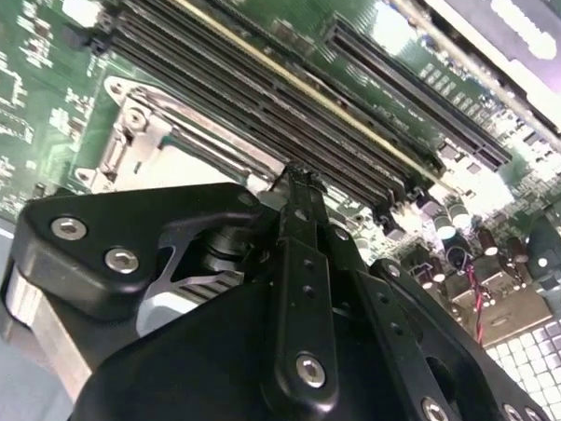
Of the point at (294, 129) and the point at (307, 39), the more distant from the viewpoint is the point at (294, 129).
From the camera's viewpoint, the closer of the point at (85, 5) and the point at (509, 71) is the point at (509, 71).
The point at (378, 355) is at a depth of 7.6 cm.
